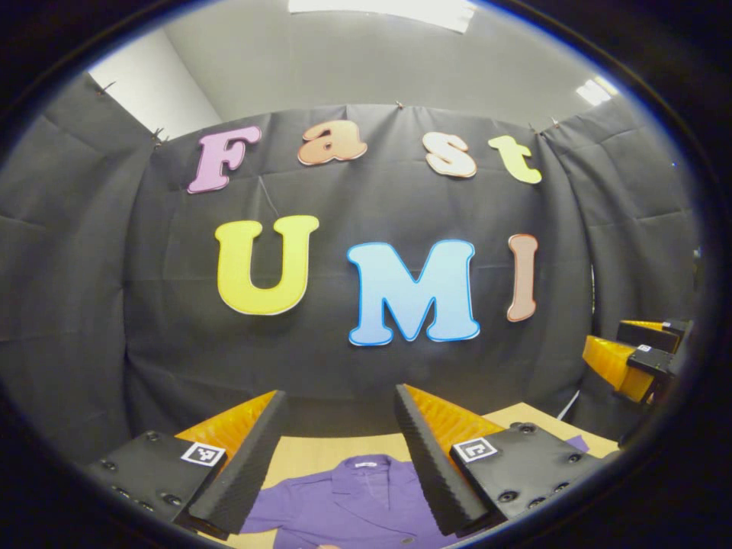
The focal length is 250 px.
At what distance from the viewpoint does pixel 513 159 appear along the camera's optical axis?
74.3 cm

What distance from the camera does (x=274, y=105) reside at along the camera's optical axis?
1697mm

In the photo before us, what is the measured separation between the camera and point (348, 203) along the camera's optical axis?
706 millimetres

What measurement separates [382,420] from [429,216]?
2.477ft

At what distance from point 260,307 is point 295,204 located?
0.376 m

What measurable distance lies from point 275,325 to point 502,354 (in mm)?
752

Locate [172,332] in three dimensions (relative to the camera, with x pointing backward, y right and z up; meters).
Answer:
(-0.634, -0.672, -0.229)

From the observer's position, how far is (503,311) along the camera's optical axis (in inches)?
27.48

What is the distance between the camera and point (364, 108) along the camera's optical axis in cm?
75.9

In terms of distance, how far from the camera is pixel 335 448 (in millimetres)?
563

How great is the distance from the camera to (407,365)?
66.2 cm

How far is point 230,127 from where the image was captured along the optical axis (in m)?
0.743

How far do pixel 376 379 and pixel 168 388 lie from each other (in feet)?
2.625

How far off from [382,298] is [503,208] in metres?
0.552

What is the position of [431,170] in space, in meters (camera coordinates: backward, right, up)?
(-0.729, 0.229, 0.393)

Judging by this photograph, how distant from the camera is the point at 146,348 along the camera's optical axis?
0.607m

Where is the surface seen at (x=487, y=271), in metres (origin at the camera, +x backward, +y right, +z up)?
(-0.699, 0.383, 0.014)

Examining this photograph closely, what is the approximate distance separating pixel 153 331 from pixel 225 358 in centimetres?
33.6
